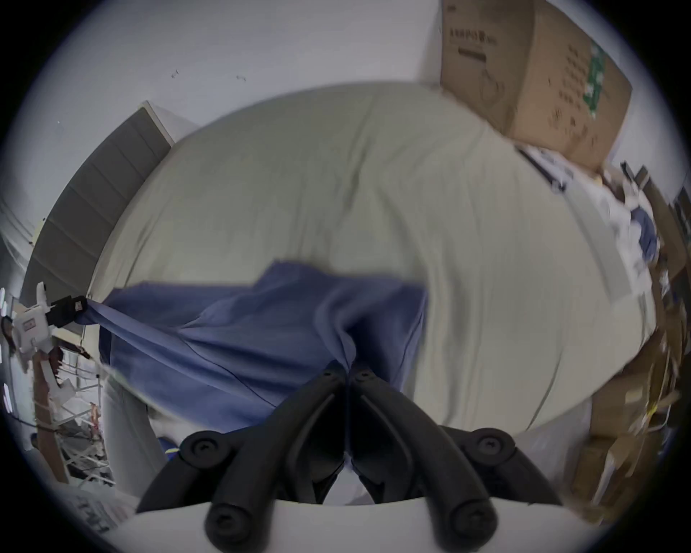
For this image, is the camera closer to point (275, 112) or not, when compared with point (385, 225)? Format: JSON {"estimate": false}
Tell me by how much point (207, 154) is farther from the camera than point (195, 303). In m, please. Roughly is fine. Format: JSON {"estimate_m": 0.24}
I'm wondering how far point (275, 112) is from point (385, 225). In m, please. Roughly is fine. Format: JSON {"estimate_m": 0.65}
